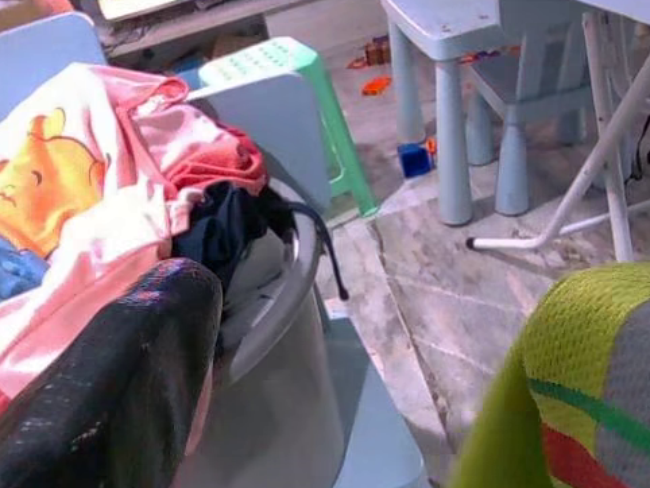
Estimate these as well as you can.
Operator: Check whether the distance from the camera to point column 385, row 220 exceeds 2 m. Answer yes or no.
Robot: No
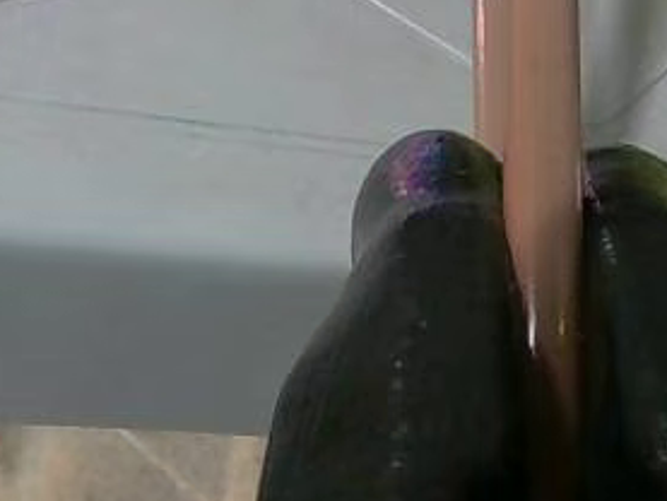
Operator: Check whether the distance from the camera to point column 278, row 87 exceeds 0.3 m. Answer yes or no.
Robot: No
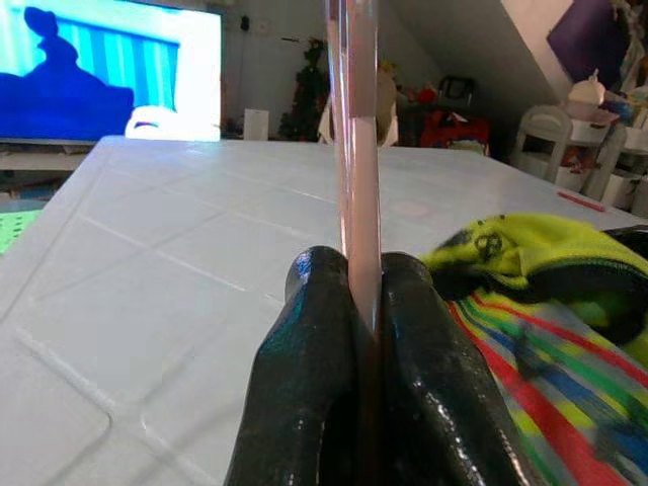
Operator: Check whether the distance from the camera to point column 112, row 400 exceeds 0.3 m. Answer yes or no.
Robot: No
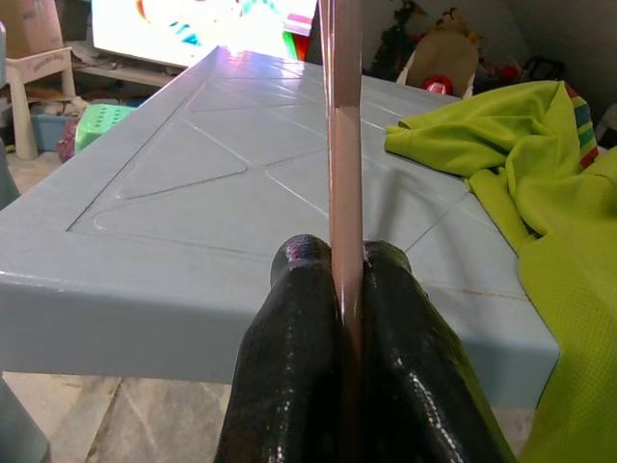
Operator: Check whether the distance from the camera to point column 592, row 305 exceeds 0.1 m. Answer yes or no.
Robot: Yes
